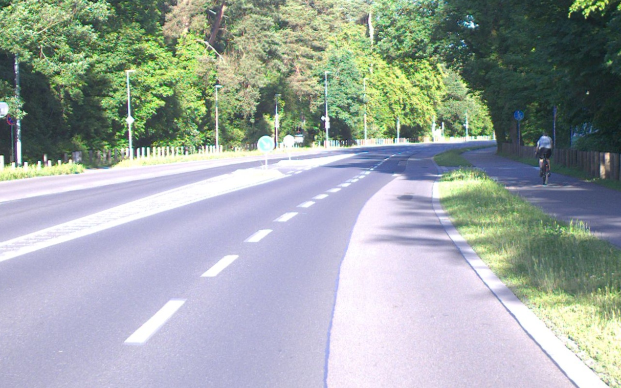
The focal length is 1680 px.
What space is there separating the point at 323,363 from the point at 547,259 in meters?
8.97

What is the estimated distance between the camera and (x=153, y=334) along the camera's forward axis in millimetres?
12388

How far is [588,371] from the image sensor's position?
35.8ft

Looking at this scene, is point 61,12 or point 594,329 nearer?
point 594,329

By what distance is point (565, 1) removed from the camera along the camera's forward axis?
5542 centimetres

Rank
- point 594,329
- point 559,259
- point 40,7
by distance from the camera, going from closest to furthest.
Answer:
point 594,329, point 559,259, point 40,7

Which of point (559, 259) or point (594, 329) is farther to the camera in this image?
point (559, 259)

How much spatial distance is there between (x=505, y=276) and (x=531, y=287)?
1.42m

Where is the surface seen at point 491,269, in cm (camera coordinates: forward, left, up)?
(1899, -205, -85)

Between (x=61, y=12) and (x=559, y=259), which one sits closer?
(x=559, y=259)

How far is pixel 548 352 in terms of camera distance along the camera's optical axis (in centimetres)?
1194

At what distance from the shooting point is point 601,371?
10884 mm

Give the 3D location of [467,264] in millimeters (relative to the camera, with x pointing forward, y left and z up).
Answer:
(19592, -1834, -813)

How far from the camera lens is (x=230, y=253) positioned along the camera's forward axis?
67.7ft

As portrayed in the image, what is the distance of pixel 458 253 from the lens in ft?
71.0

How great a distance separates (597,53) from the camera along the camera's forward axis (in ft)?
179

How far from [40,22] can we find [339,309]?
178 ft

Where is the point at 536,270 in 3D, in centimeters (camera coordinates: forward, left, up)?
(1853, -250, -84)

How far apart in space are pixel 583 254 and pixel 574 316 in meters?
5.04

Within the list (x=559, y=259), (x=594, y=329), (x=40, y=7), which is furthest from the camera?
(x=40, y=7)

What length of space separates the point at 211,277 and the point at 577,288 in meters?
3.79

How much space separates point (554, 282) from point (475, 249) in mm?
5532

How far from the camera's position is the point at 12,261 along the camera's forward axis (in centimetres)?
1920
